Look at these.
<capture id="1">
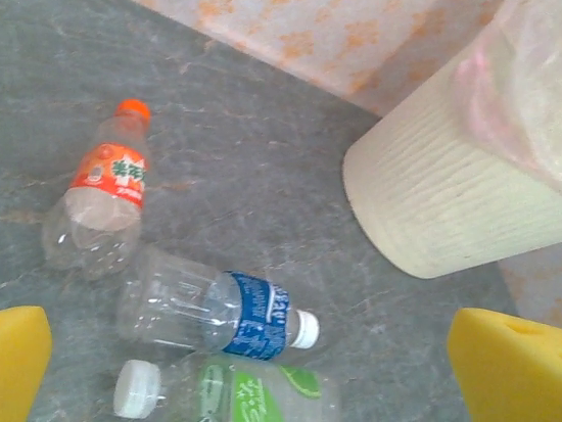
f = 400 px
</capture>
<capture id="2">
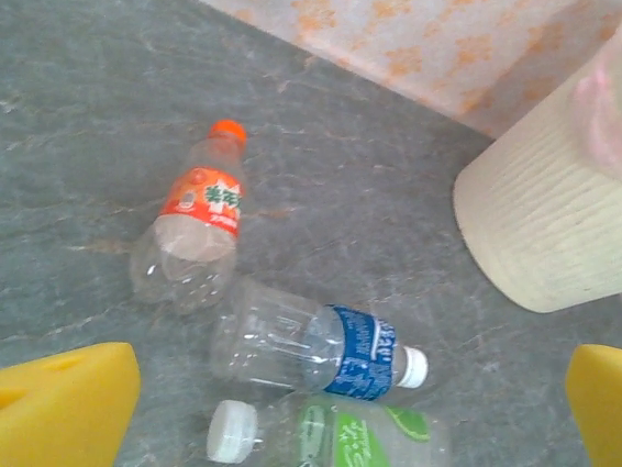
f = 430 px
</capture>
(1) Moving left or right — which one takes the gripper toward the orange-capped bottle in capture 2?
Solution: left
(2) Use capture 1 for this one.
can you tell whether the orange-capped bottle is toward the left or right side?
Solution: left
